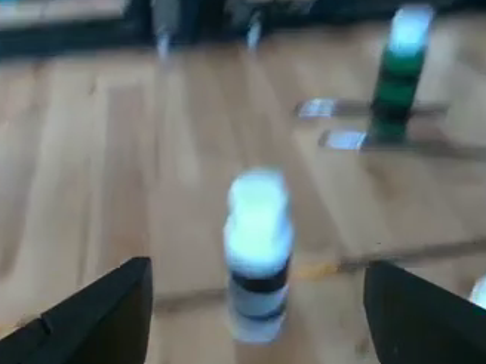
Question: If a laser pointer's dot moved from the green bottle near 403,54 to the tiny white-capped bottle near 260,227 on a screen displaying this picture, would it travel right or left?
Answer: Left.

Question: If the green bottle near 403,54 were turned to face toward the tiny white-capped bottle near 260,227, which way would it face in the image, right or left?
Answer: Left.

Question: If the tiny white-capped bottle near 260,227 and the green bottle near 403,54 swapped places, would the tiny white-capped bottle near 260,227 look bigger to the camera afterward?
Answer: No.

Question: Suppose the tiny white-capped bottle near 260,227 were placed in the green bottle near 403,54's spot. Would it appear smaller in the camera image than it does now?
Answer: Yes.

